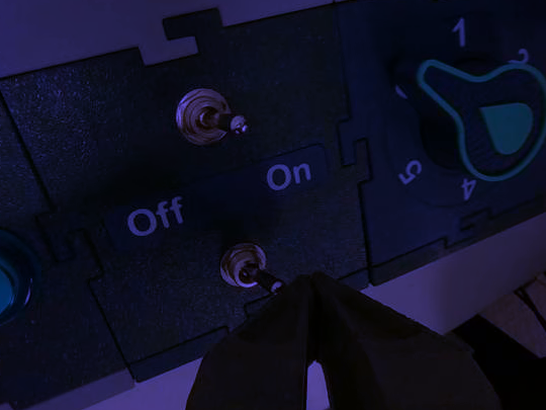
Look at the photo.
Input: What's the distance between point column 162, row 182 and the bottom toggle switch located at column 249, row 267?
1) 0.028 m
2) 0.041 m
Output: 2
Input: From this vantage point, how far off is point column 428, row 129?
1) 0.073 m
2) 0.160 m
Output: 2
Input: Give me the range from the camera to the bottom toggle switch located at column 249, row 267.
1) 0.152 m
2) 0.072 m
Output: 1
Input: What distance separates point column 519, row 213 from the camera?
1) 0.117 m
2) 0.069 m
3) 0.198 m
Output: 3
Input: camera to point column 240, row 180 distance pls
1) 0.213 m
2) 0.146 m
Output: 2
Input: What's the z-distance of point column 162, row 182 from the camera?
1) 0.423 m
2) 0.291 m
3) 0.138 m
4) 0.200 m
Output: 3
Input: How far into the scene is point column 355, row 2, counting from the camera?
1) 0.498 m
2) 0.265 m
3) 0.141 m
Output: 3
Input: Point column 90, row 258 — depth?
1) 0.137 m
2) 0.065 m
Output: 1
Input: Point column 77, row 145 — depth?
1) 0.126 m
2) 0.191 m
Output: 1
